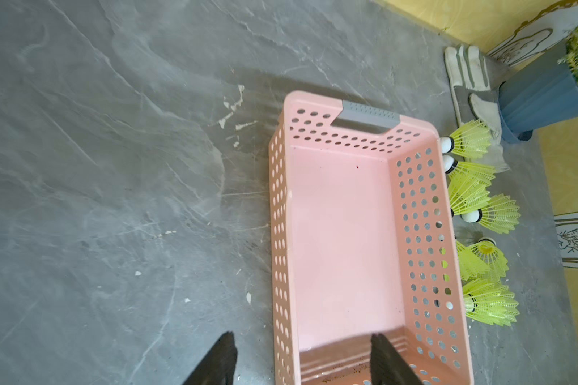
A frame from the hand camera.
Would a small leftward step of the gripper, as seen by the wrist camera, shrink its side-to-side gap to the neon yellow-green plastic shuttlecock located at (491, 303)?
no
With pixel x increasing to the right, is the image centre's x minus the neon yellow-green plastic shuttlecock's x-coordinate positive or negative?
negative
